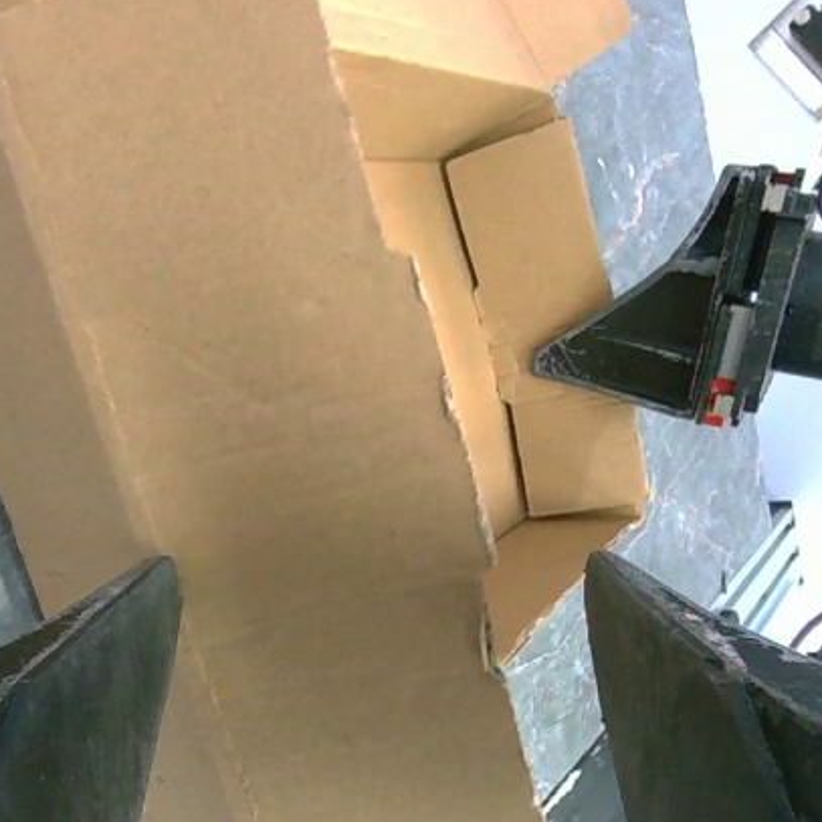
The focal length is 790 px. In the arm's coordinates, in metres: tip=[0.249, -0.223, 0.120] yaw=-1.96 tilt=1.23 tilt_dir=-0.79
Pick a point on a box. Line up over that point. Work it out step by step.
Box: at (247, 245)
Where the gripper would land: (371, 573)
Error right in the picture: about -0.032 m
Error up in the picture: about 0.055 m
Picture right, in the arm's axes = (cos(yaw), sin(yaw)) = (cos(-1.96), sin(-1.96)) = (-0.379, -0.925)
Picture up, in the arm's axes = (-sin(yaw), cos(yaw)) = (0.925, -0.379)
Move = error right * picture right + error up * picture up = -0.032 * (-0.379, -0.925) + 0.055 * (0.925, -0.379) = (0.063, 0.009) m
Goal = tip + move = (0.249, -0.223) + (0.063, 0.009) = (0.312, -0.214) m
Distance to move = sqrt(0.063^2 + 0.009^2) = 0.064 m
Already lined up (within 0.02 m)? 0.064 >= 0.02, so no
